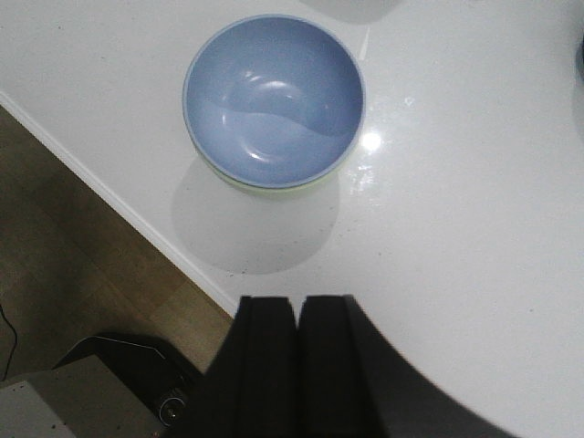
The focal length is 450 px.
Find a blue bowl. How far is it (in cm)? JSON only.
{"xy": [272, 93], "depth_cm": 39.3}
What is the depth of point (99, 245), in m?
1.18
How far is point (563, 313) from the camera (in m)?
0.35
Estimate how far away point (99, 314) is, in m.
1.11
